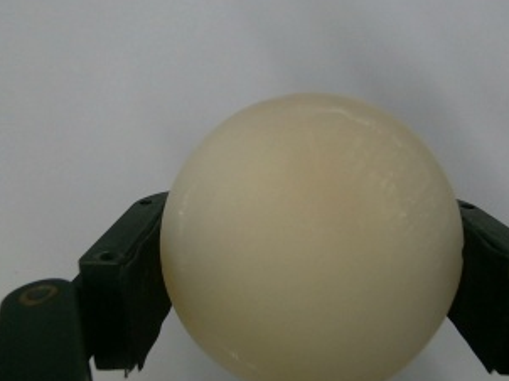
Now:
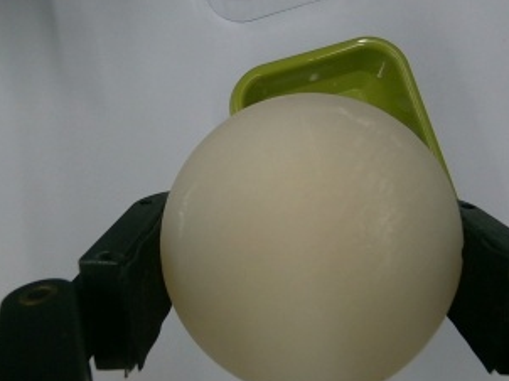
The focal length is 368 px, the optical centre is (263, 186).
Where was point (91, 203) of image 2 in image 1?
out of view
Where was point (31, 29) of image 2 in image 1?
out of view
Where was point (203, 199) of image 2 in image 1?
moved
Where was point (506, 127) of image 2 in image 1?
out of view
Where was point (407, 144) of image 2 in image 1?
moved
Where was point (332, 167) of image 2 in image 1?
moved
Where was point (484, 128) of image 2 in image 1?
out of view
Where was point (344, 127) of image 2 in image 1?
moved
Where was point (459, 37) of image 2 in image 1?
out of view
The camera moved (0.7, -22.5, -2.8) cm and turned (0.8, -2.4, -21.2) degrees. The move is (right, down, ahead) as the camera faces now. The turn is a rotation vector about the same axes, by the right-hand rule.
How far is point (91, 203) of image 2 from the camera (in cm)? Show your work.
Same point in image 1: out of view, so can't triangulate
Estimated depth: about 21.6 cm
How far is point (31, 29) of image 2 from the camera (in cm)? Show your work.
Same point in image 1: out of view, so can't triangulate
Estimated depth: about 23.3 cm
